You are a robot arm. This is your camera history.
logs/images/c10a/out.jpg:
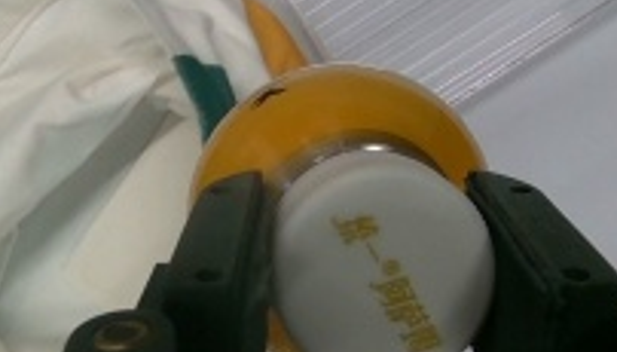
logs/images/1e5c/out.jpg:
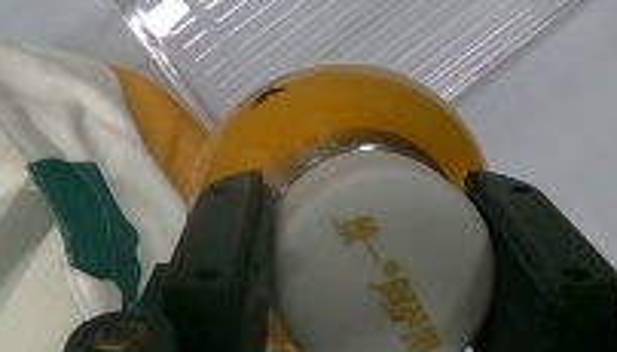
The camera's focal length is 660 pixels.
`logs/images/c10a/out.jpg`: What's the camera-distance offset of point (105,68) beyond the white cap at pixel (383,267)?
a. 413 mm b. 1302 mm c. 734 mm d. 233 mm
d

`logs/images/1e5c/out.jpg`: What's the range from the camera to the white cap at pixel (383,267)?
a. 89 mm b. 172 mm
a

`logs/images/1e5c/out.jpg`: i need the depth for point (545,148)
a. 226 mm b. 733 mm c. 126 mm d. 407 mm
d

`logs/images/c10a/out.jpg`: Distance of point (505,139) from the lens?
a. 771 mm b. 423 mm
b

